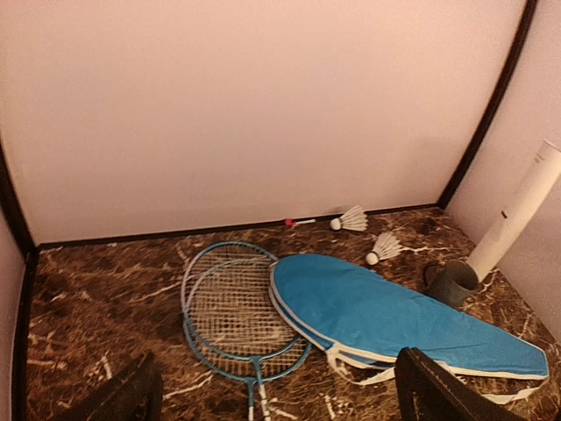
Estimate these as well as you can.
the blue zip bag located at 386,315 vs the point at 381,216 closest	blue zip bag located at 386,315
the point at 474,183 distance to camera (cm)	85
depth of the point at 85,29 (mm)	310
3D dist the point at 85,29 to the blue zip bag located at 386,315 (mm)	645
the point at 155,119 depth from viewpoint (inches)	18
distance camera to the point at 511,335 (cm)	48
